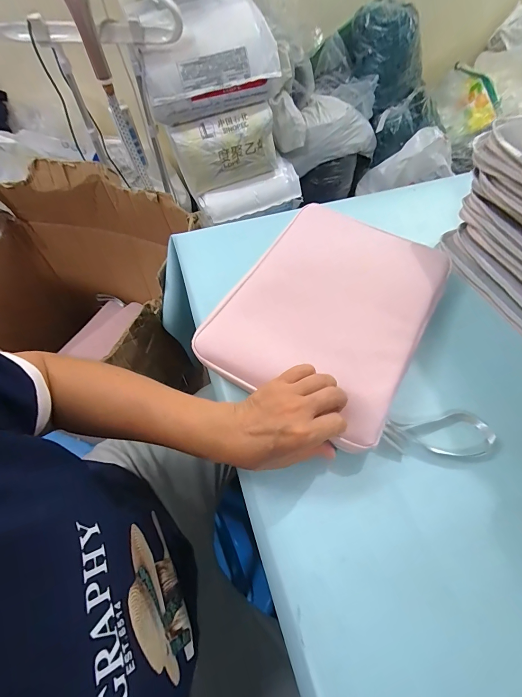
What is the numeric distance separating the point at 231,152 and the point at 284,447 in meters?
1.028

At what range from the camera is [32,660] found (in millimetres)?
166

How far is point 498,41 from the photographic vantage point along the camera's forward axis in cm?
135.8

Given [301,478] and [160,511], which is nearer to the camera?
[301,478]

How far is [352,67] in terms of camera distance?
1227mm

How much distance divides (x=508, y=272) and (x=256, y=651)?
637 millimetres

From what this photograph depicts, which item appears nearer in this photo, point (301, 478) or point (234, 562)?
point (301, 478)

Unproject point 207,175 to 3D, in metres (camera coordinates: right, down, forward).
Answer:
(-0.174, -0.560, 1.053)

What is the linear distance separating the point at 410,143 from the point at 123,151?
1.079 metres

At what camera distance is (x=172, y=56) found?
812 millimetres

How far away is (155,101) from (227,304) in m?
0.799

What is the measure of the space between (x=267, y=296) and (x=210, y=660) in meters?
0.523

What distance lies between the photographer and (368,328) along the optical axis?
361 mm

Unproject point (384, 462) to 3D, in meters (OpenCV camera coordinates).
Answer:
(0.126, 0.116, 0.331)

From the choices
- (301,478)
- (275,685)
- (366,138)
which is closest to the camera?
(301,478)

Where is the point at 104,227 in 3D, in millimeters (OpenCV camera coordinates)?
(-398, -307, 827)

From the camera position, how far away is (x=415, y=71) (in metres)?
1.227

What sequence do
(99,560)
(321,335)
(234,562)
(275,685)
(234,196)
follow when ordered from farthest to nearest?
(234,196), (234,562), (275,685), (321,335), (99,560)

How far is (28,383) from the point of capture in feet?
0.880

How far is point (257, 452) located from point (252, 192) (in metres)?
1.113

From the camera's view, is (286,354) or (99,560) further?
(286,354)

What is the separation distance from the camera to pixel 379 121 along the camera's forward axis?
1.296 metres

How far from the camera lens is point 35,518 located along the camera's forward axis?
0.194 metres
